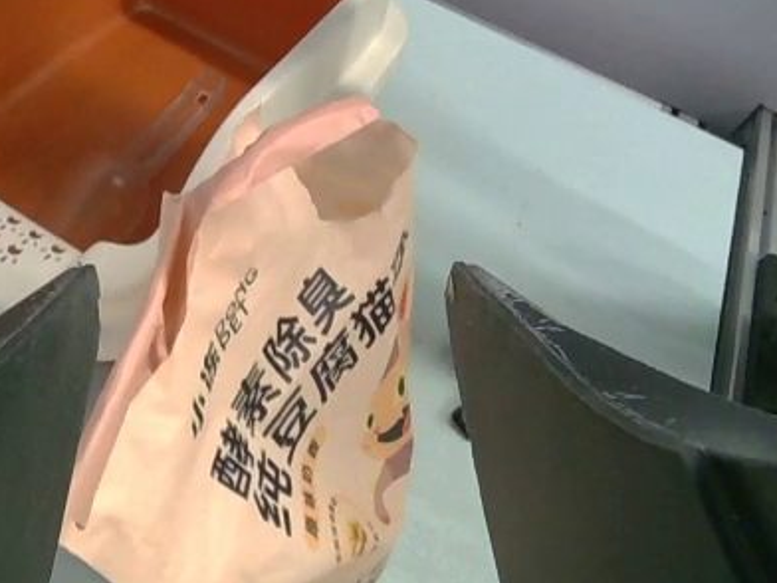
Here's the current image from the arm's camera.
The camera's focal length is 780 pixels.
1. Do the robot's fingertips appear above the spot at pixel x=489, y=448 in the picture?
Yes.
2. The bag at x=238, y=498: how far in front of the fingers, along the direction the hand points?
Estimated 1.0 centimetres.
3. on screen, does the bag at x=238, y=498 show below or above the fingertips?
In the frame, the bag at x=238, y=498 is below the fingertips.
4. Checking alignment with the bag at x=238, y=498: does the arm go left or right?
Left for the bag at x=238, y=498.
